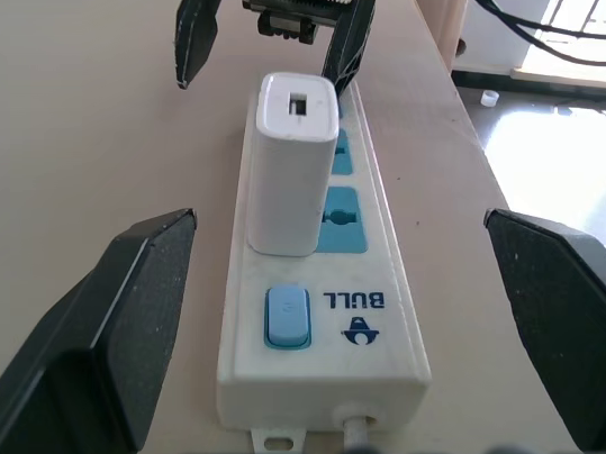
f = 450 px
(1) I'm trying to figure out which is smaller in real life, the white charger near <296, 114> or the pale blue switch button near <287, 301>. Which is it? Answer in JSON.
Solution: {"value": "pale blue switch button"}
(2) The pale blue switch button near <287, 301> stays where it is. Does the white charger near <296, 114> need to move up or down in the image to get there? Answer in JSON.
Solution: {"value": "down"}
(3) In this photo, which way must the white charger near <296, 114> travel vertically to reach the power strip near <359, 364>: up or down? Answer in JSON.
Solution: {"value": "down"}
